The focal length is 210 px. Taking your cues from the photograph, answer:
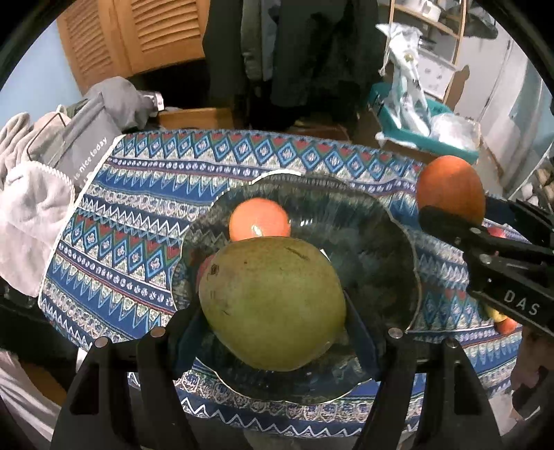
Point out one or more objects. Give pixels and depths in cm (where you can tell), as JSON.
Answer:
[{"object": "bowl", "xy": [398, 256], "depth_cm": 19.3}, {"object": "red fruit", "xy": [203, 269]}, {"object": "pear", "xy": [274, 303], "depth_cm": 7.5}]

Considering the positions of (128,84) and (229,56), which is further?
(128,84)

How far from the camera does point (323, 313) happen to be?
0.081 metres

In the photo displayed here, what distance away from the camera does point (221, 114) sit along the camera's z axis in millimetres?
661

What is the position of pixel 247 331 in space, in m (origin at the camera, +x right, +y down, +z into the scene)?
(-0.011, 0.038, 0.075)

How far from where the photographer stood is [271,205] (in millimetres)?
231

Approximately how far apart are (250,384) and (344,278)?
151mm

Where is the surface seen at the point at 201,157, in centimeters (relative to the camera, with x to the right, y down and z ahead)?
(-12.0, -12.4, 31.6)

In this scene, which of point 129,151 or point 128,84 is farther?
point 128,84

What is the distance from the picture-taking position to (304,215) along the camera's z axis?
0.854ft

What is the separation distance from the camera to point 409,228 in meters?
0.231

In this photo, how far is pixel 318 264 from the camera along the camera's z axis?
3.48 inches

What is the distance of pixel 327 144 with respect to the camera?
1.032 ft

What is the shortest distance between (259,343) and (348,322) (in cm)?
4.3

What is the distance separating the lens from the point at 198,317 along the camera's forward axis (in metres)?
0.085

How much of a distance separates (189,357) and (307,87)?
580 millimetres

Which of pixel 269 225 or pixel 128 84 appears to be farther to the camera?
pixel 128 84

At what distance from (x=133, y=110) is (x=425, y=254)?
2.679ft
